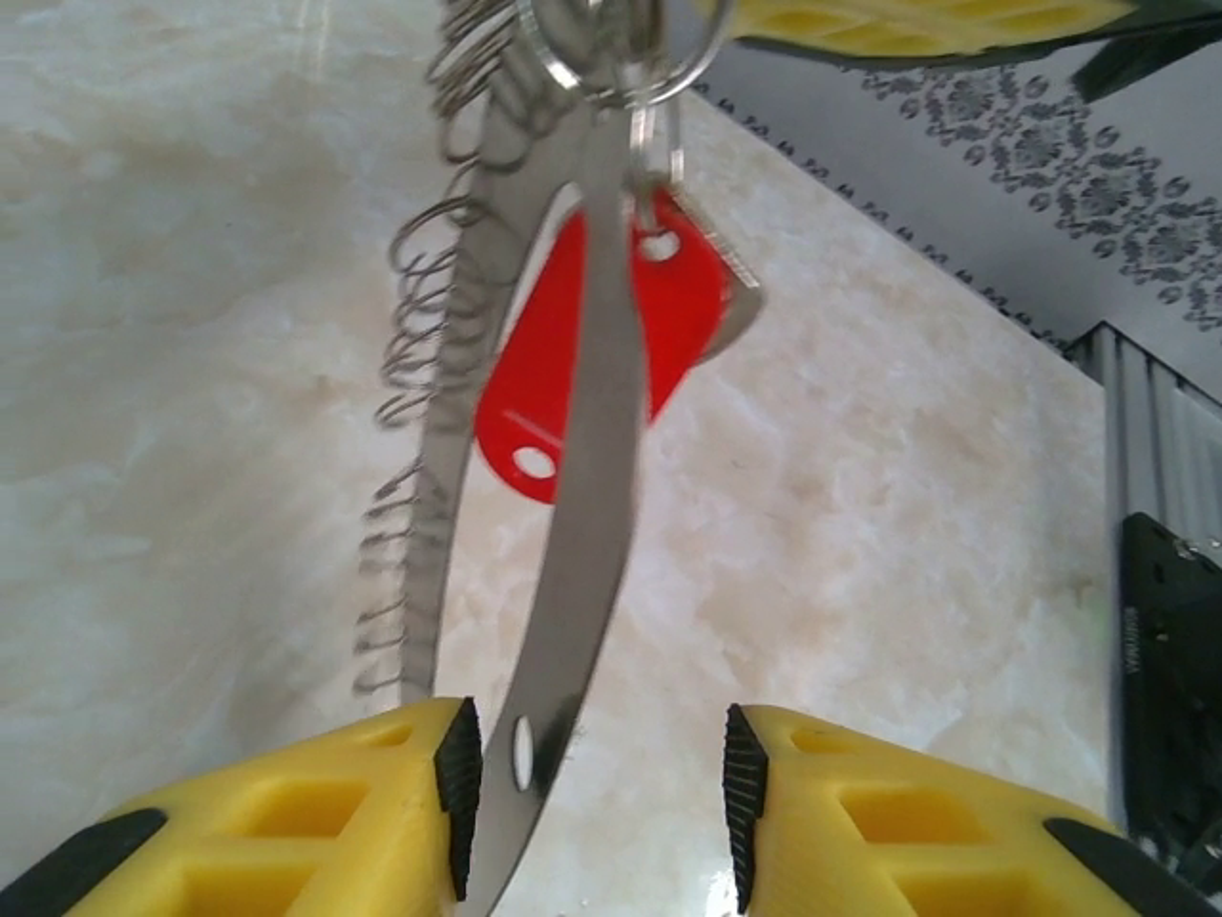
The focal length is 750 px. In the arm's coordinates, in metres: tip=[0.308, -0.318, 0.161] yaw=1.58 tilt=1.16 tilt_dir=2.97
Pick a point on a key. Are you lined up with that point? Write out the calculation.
Key: pixel (520, 405)
Spot straight below the gripper: (392, 901)
Error right in the picture ≈ -0.018 m (measured parallel to the ground, though from here the point appears right of the landing spot)
Error up in the picture ≈ 0.040 m
Picture right, in the arm's axes = (cos(yaw), sin(yaw)) = (cos(1.58), sin(1.58)) = (-0.009, 1.000)
Picture up, in the arm's axes = (-sin(yaw), cos(yaw)) = (-1.000, -0.009)
Move = error right × picture right + error up × picture up = -0.018 × (-0.009, 1.000) + 0.040 × (-1.000, -0.009) = (-0.040, -0.018) m
Goal = tip + move = (0.308, -0.318) + (-0.040, -0.018) = (0.268, -0.336) m
Distance to move = √((-0.040)² + (-0.018)²) = 0.044 m
Lined up (within 0.02 m)? 0.044 ≥ 0.02, so no
